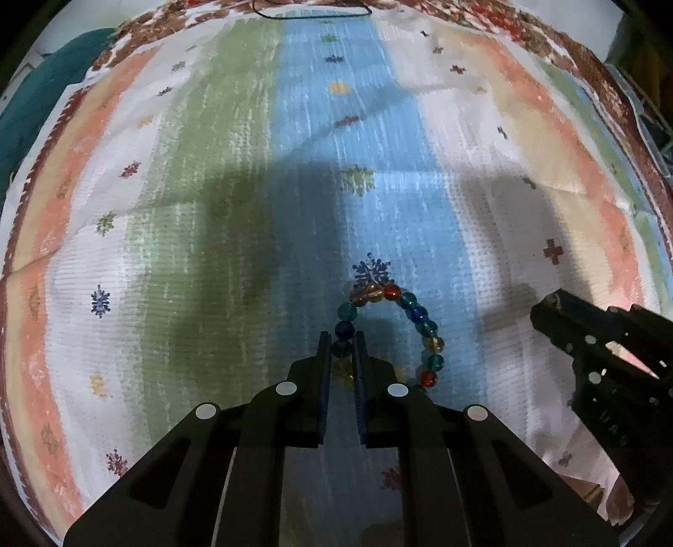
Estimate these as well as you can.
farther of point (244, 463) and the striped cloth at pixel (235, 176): the striped cloth at pixel (235, 176)
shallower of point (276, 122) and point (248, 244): point (248, 244)
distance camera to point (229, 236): 14 cm
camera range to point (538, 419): 11 cm
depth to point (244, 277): 13 cm
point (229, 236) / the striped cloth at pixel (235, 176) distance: 4 cm
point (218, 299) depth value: 13 cm
